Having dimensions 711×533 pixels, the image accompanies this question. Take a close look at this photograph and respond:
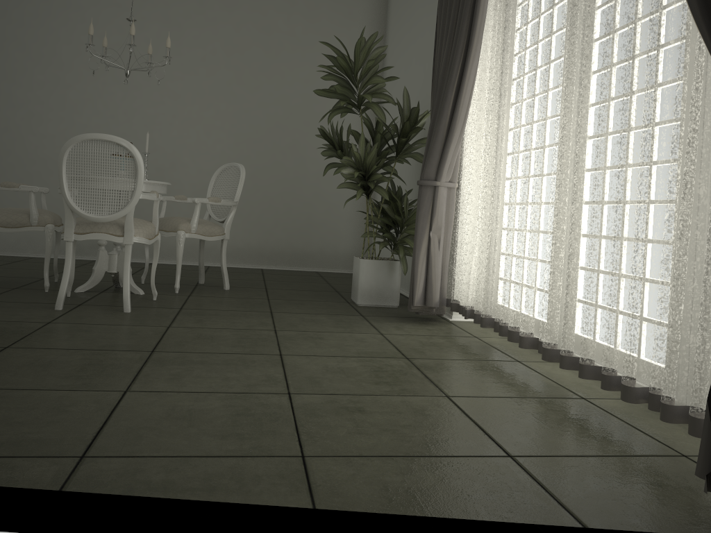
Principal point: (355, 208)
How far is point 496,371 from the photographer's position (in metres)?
2.86

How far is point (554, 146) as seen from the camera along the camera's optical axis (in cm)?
285

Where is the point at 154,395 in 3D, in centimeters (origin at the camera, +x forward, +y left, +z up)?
(216, 71, -66)

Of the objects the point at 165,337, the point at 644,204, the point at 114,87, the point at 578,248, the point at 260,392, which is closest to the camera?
the point at 644,204

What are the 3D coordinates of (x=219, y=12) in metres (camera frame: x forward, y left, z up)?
(6.92, 1.54, 2.21)

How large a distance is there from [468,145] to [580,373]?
1.90 m

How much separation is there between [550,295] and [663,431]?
2.35 ft

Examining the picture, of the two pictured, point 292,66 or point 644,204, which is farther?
point 292,66

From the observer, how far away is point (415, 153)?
14.5ft

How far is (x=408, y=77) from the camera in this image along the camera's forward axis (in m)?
5.98

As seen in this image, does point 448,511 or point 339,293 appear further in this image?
point 339,293

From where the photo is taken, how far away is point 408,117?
4.39m

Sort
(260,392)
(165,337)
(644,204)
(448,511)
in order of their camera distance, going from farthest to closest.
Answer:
1. (165,337)
2. (260,392)
3. (644,204)
4. (448,511)

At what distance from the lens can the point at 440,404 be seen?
2283 mm

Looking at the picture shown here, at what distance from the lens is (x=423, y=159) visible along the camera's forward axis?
4053 millimetres

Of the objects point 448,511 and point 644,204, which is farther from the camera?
point 644,204

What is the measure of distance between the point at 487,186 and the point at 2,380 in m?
2.56

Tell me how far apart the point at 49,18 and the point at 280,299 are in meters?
4.32

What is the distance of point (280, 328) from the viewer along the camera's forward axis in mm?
3542

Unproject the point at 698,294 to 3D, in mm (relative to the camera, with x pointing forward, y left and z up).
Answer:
(1920, -1075, -270)

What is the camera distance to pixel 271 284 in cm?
555

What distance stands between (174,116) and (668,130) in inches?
224

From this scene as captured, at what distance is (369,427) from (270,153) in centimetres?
531
